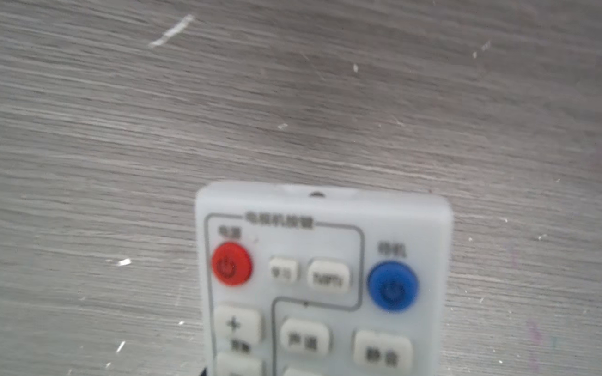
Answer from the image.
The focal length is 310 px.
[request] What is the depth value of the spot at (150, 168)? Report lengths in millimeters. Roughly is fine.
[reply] 160 mm
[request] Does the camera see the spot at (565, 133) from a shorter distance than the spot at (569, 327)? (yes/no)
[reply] yes
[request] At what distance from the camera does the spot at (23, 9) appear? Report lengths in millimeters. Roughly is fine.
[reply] 138 mm
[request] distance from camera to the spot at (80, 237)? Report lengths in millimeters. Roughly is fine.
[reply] 171 mm
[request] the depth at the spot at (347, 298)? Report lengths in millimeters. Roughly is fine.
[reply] 60 mm
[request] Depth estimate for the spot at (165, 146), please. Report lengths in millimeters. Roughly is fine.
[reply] 156 mm
